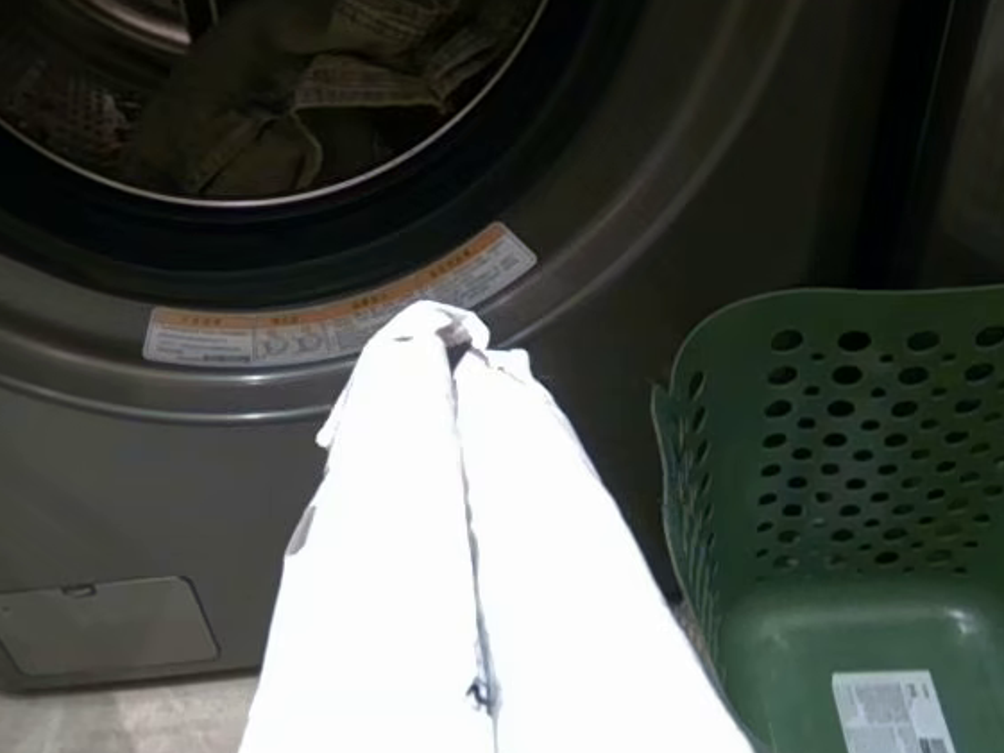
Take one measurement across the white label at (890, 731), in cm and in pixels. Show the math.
Real size ≈ 7.1 cm
Endpoints: (844, 742), (944, 719)
Apparent size = √((944 − 844)² + (742 − 719)²) = 103 px
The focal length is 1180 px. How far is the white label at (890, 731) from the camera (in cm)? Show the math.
Distance = focal length × real size ÷ apparent size = 1180 × 7.1 ÷ 103 = 81.3 cm
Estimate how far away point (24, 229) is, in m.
0.659
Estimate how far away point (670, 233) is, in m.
0.652
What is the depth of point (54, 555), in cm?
79.8
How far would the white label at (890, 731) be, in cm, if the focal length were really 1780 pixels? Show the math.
Distance = focal length × real size ÷ apparent size = 1780 × 7.1 ÷ 103 = 122.7 cm
